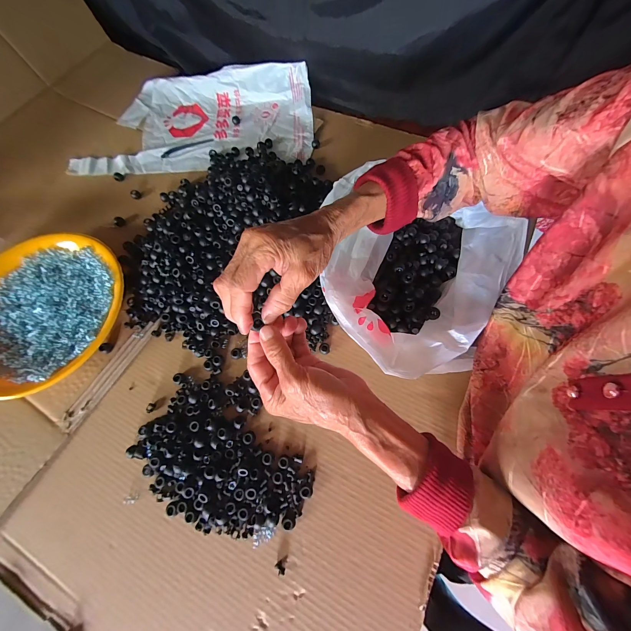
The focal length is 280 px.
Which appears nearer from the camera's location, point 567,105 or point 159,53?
point 567,105

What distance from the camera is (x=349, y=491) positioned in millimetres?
326

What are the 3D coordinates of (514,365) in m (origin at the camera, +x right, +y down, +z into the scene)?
(0.209, 0.052, 0.289)

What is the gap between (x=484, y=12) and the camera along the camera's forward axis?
14.83 inches

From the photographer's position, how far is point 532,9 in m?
0.354

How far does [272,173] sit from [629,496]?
51.7 centimetres

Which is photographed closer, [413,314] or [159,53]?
[413,314]

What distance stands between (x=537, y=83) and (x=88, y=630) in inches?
34.48

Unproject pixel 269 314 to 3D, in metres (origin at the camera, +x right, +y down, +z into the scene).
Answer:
(-0.039, -0.001, 0.235)

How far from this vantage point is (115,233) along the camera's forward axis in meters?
0.469

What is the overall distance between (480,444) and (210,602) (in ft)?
1.112

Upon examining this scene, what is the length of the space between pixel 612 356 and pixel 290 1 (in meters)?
0.662

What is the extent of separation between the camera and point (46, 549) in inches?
12.65

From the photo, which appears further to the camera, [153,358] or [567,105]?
[153,358]

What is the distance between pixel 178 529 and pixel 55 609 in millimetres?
143

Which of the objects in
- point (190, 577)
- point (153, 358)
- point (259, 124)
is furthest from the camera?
point (259, 124)

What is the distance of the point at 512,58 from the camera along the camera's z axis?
1.300 ft

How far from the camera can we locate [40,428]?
363 millimetres

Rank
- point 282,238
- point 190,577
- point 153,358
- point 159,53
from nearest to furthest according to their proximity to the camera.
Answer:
point 282,238 < point 190,577 < point 153,358 < point 159,53

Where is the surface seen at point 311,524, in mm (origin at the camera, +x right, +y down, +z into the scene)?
(-4, 239, 315)

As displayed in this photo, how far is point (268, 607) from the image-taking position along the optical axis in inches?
11.48

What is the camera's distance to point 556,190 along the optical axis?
0.852 feet

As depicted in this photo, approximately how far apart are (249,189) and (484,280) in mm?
354
